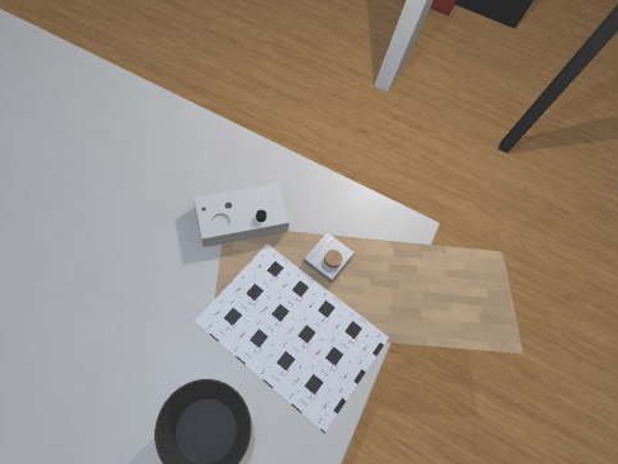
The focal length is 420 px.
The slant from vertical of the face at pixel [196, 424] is 90°.
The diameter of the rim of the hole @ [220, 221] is 0.04 metres.
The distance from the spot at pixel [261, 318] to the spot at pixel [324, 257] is 0.17 metres.
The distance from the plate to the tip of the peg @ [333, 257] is 0.01 metres.
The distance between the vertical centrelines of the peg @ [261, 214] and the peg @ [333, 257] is 0.16 metres.
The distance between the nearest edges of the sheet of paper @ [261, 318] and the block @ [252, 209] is 0.02 metres.
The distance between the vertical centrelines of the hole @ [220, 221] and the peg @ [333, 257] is 0.23 metres.
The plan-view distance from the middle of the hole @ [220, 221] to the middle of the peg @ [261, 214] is 0.08 metres.
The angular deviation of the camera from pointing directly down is 30°.
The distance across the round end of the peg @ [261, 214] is 0.02 metres.
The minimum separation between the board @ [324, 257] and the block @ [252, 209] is 0.07 metres.
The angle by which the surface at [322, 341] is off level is 0°.
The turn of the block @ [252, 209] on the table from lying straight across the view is 17°.
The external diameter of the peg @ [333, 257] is 0.03 metres.
